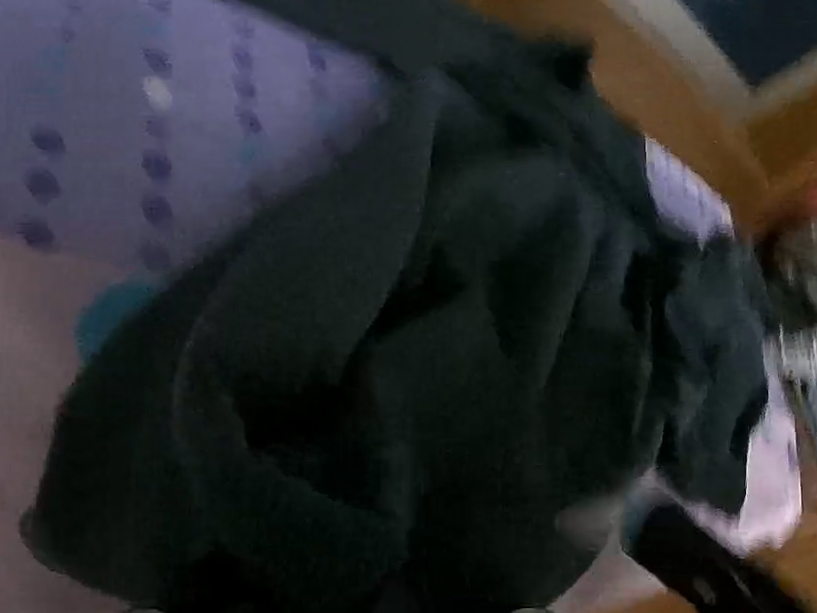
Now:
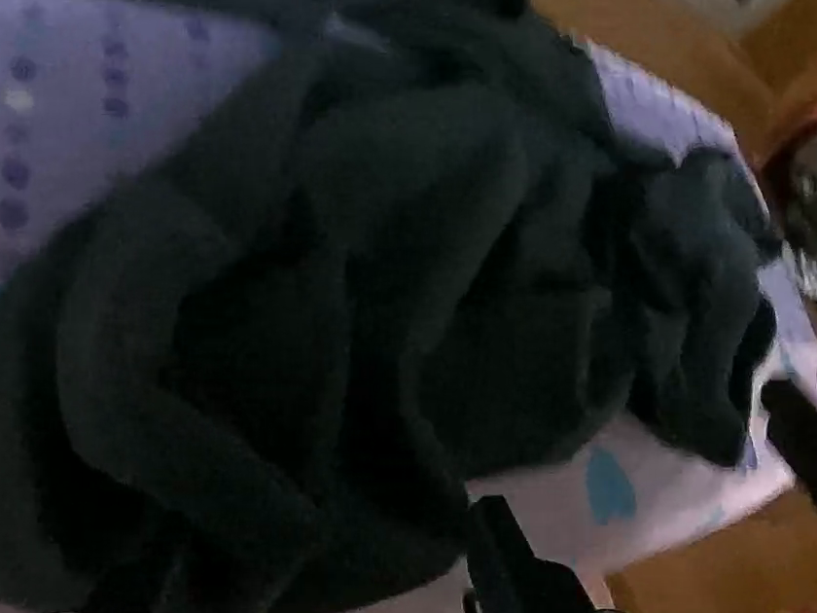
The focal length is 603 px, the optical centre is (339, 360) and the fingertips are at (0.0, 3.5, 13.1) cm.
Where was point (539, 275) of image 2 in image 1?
[594, 336]
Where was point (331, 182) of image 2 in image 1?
[456, 232]
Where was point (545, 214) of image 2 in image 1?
[598, 282]
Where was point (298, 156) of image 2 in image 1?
[431, 211]
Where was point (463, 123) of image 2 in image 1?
[549, 191]
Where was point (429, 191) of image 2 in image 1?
[523, 254]
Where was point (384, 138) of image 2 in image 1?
[499, 202]
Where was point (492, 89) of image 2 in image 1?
[562, 161]
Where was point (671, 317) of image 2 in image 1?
[694, 382]
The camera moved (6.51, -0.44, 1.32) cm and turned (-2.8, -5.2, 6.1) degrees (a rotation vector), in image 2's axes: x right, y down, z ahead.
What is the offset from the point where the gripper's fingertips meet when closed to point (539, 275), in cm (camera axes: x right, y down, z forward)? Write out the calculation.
Match in image 1: (594, 336)
Lens distortion: too large to triangulate
Estimated depth ≈ 27.3 cm
Right of the camera ≈ 9.5 cm
Down from the camera ≈ -4.0 cm
From the fingertips = (right, down, depth) - fingertips = (9.5, -4.0, 27.3) - (0.0, 3.5, 13.1) = (9.5, -7.5, 14.2) cm
Between the fingers? no
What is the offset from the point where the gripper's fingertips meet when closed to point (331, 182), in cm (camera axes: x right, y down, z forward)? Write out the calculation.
Match in image 1: (456, 232)
Lens distortion: small
Without the rotation = (456, 232) rotated by (2.8, 5.2, -6.1) degrees = (499, 183)
Parallax in x = 499 - 331 = 168 px
Pixels from centre = 499 - 339 = 160 px
Depth = (focal length × move right - pixels from centre × move ahead) / parallax = (603 × 6.51 - 160 × 1.32) / 168 = (3925.53 - 211.2) / 168 = 3714.33 / 168 = 22.1 cm
Right of the camera ≈ -0.3 cm
Down from the camera ≈ -6.7 cm
From the fingertips = (right, down, depth) - fingertips = (-0.3, -6.7, 22.1) - (0.0, 3.5, 13.1) = (-0.3, -10.2, 9.0) cm
Between the fingers? no
